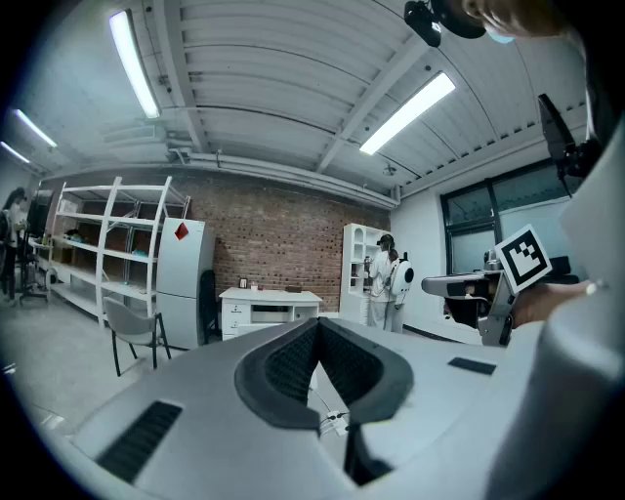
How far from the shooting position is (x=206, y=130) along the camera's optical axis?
4.761ft

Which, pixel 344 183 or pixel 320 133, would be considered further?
pixel 344 183

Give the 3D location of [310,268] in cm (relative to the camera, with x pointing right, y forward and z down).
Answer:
(-7.3, 234.7, 32.1)

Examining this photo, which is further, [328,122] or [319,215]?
[319,215]

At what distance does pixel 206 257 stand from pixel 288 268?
115.0 centimetres

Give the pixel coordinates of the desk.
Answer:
(268,305)

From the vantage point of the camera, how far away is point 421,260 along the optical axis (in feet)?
7.490

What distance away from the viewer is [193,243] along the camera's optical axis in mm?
1302

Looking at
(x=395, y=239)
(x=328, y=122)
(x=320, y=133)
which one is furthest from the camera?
(x=395, y=239)

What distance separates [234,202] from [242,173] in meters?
0.484

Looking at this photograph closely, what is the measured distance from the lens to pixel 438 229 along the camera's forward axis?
2.006m

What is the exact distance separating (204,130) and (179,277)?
1989 mm

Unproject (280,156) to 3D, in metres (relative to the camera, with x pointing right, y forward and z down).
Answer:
(-0.550, 2.139, -1.489)

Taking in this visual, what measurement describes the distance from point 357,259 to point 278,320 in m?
1.517

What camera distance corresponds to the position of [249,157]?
212.9 centimetres

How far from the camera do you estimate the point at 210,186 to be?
1908 millimetres

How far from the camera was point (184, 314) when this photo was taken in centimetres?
118.8

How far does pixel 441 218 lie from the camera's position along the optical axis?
6.823ft
